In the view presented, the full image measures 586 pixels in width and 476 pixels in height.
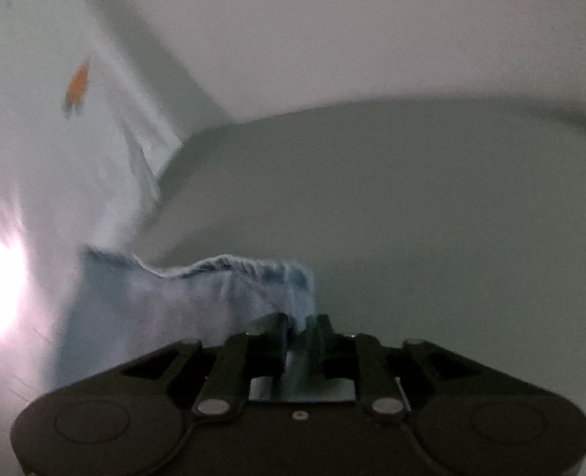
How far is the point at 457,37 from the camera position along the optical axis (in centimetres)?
21.0

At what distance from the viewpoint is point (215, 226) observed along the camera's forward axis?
0.306m

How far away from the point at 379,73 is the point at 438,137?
0.112m

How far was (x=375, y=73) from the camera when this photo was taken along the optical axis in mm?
296

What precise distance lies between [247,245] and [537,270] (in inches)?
9.21

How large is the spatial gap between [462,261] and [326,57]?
0.276 m

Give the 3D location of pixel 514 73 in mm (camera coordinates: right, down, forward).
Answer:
(223, -171, 203)

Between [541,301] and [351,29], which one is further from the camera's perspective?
[351,29]

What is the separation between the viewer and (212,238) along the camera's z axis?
296 millimetres

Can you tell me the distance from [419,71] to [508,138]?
0.123 m

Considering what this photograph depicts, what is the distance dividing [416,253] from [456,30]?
0.229m

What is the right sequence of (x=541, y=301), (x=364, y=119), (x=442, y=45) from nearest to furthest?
1. (x=541, y=301)
2. (x=442, y=45)
3. (x=364, y=119)

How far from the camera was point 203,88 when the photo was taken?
0.417m

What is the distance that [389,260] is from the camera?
197mm

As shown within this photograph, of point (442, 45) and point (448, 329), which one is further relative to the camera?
point (442, 45)

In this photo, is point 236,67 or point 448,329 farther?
point 236,67

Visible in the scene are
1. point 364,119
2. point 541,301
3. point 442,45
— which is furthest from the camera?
point 364,119

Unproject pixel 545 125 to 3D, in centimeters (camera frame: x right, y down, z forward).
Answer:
(24.7, -11.4, 19.7)

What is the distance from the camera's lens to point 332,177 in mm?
273

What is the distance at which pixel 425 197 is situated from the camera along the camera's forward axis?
214mm

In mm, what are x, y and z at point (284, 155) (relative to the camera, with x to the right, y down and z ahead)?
(-10, -95, 331)

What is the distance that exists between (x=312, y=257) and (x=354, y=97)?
0.757ft

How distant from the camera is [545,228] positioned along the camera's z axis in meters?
0.151
